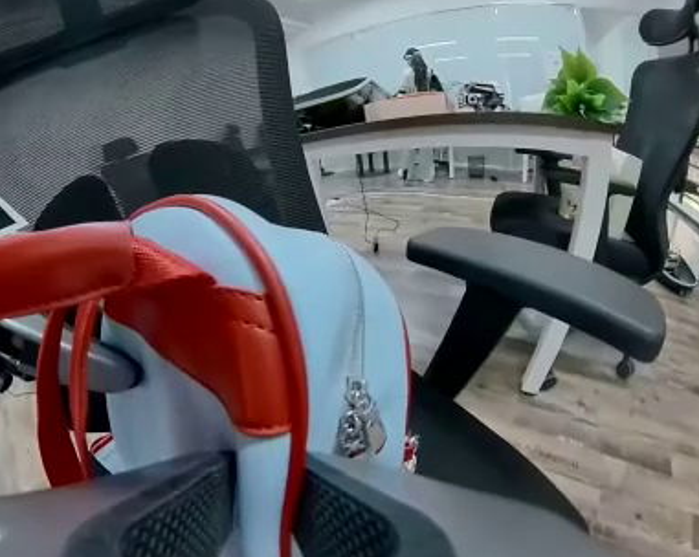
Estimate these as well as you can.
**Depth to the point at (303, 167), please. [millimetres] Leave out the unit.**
364

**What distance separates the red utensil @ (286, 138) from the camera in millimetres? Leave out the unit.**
Not in frame

